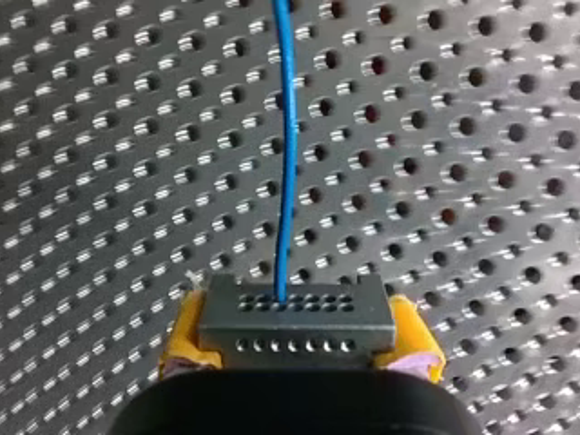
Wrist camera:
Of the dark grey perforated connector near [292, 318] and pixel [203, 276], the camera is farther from pixel [203, 276].
